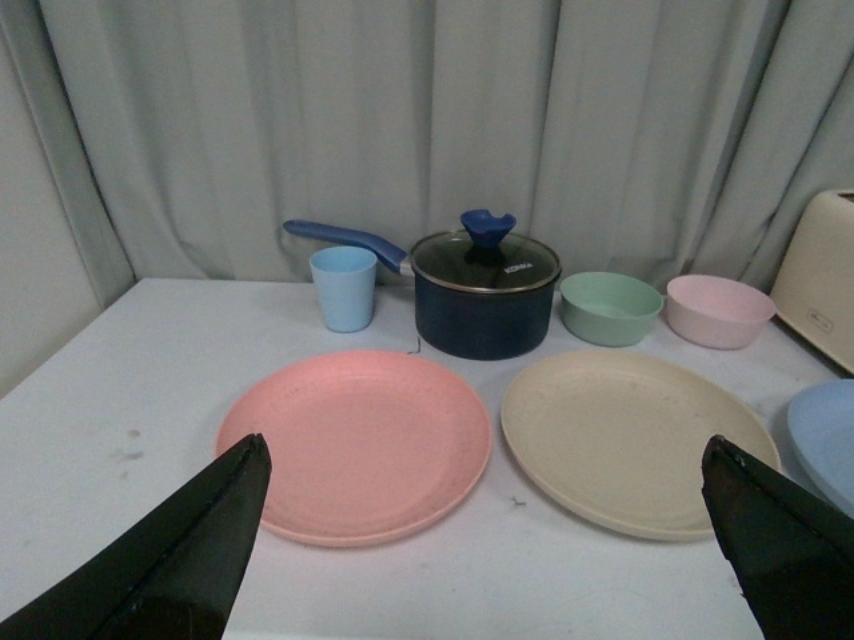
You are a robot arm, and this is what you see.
- how far away is the pink plate at (378, 436) from the camera in this shot
- Approximately 46.9 centimetres.
- How far forward of the tool tip is the beige plate at (609, 430), along the tool axis?
- Approximately 29.2 centimetres.
- Relative to where the hand is now, is the pink plate at (378, 436) left or right?
- Left.
- Determine if the beige plate at (609, 430) is positioned left of the end effector.
- No.
